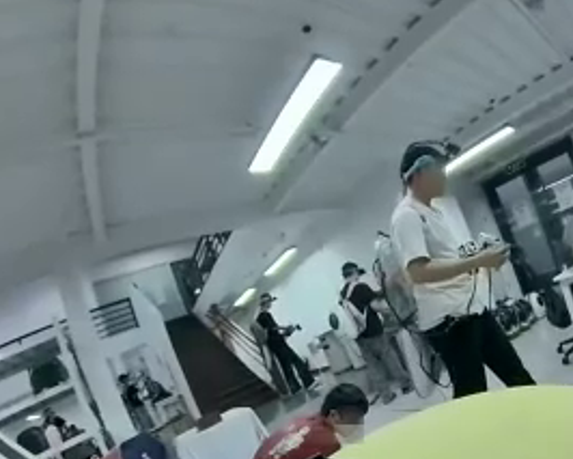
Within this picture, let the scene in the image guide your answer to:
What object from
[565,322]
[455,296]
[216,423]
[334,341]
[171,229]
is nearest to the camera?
[455,296]

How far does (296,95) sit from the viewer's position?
2414 mm

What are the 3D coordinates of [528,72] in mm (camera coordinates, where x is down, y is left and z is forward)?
(-2077, -2557, 3251)

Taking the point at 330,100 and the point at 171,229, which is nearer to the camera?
the point at 330,100

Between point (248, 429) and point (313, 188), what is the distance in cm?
335.0

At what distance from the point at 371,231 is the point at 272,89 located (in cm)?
262.0

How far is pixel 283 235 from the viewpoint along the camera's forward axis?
592.8 cm

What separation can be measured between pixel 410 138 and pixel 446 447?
4.44 meters

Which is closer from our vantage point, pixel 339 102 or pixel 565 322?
pixel 565 322

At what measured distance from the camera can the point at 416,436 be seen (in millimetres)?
512

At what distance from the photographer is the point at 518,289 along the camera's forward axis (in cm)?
469.0

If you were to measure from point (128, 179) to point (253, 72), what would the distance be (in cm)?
152.1

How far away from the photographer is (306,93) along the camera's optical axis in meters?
2.42

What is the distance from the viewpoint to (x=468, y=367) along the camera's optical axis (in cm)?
124.6

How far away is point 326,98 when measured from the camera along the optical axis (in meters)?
3.20

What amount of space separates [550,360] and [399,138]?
3.28m

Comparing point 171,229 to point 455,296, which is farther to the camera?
point 171,229

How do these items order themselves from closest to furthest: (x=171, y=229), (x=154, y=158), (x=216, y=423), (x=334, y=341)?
(x=216, y=423), (x=154, y=158), (x=171, y=229), (x=334, y=341)

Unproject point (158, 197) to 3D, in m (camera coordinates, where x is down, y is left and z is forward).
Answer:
(-0.381, 1.366, 3.788)

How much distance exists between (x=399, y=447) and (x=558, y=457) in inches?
12.99

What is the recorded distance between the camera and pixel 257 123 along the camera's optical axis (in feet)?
10.81

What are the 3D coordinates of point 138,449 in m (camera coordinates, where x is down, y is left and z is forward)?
(1.871, 1.532, 2.675)

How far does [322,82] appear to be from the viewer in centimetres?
235.9
